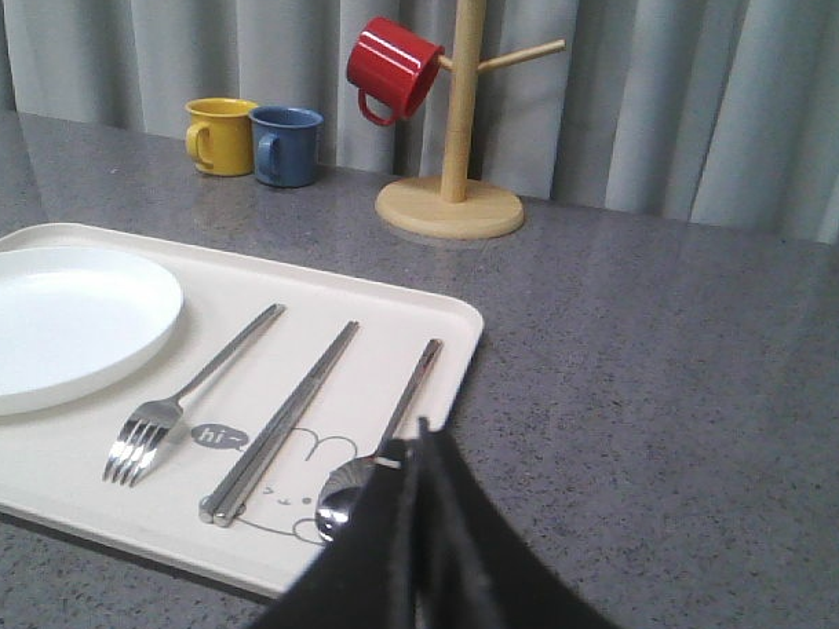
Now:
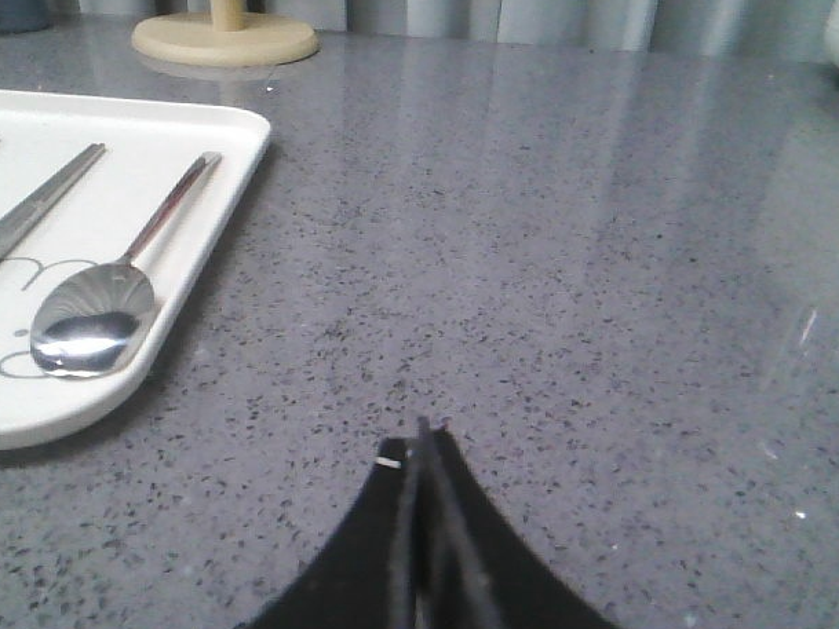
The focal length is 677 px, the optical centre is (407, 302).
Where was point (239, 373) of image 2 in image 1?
hidden
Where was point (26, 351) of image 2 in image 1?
[312, 518]
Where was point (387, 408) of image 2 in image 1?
hidden
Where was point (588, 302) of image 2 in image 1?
[740, 548]
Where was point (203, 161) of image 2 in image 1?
[431, 351]
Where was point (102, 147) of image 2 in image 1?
[357, 325]
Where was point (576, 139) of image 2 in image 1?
[753, 356]
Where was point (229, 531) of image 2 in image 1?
out of view
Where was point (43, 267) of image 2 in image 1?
[318, 440]
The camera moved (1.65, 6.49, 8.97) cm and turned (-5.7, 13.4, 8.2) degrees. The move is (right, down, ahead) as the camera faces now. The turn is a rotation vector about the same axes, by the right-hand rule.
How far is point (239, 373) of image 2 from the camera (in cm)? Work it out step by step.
In image 1: hidden, so can't triangulate
Depth by eye ≈ 22.0 cm
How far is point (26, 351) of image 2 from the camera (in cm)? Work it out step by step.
In image 1: (312, 518)
Lens distortion: small
With the camera's turn undone = (312, 518) rotated by (5.7, -13.4, -8.2) degrees = (176, 479)
Disparity in x = 176 − 26 = 150 px
Pixels from centre = 176 − 407 = -231 px
Depth = (focal length × move right − pixels from centre × move ahead) ÷ disparity = (677 × 1.65 − (-231) × 8.97) ÷ 150 = (1117.05 − (-2072.07)) ÷ 150 = 3189.12 ÷ 150 = 21.3 cm
